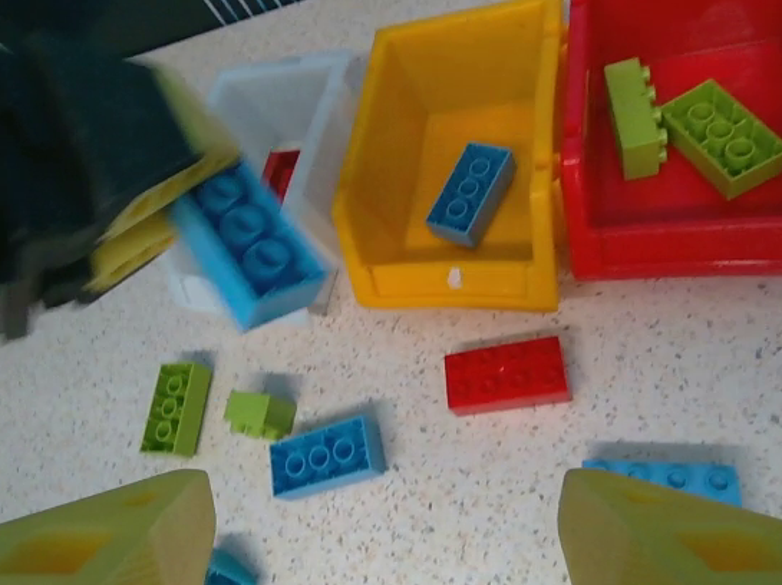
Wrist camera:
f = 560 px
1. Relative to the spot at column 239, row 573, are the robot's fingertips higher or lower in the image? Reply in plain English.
In the image, the robot's fingertips appear higher than the spot at column 239, row 573.
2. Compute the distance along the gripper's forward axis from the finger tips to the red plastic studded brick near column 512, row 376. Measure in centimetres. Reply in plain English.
17.8 cm in the pointing direction.
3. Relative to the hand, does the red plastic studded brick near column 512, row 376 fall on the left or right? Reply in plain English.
Going by the photo, right.
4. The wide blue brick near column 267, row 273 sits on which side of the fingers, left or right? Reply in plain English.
left
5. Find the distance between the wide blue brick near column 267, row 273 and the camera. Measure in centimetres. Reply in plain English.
Maybe 18.7 cm.
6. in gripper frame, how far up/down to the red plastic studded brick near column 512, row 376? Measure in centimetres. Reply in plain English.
It's 10.0 cm down in the gripper's frame.
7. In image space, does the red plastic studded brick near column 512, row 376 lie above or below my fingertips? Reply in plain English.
In the picture, the red plastic studded brick near column 512, row 376 is above the fingertips.
